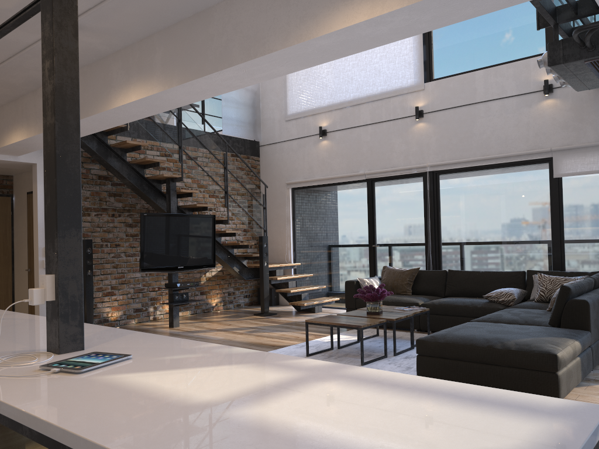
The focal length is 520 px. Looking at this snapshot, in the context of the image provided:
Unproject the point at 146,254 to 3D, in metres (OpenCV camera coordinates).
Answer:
(-1.91, 0.28, 6.47)

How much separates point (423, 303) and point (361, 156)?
9.39ft

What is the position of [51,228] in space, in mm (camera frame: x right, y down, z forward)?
(-927, -16, 1942)

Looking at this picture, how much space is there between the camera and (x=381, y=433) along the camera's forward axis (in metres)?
1.05

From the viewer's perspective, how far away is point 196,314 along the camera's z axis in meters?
8.15

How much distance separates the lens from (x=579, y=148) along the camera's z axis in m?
6.08

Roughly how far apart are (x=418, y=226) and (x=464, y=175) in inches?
38.1

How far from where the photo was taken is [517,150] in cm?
654

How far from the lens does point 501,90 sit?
21.8 ft

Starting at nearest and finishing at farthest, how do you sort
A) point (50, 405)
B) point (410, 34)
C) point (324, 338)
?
point (50, 405), point (410, 34), point (324, 338)

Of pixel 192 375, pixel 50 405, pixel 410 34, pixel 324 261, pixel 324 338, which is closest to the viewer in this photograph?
pixel 50 405

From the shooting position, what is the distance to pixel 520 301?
5.83 metres

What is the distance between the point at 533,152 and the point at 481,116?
86cm

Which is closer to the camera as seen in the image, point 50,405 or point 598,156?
point 50,405

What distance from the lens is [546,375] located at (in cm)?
333

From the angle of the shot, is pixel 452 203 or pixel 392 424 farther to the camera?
pixel 452 203

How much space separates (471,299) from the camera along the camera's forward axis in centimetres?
605

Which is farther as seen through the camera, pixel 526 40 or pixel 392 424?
pixel 526 40

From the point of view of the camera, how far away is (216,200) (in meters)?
8.62

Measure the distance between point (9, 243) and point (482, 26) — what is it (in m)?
7.42

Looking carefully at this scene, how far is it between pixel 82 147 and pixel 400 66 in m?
4.53

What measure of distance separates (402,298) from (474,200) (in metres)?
1.76

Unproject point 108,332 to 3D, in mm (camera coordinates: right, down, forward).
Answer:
(-878, 459, 2384)
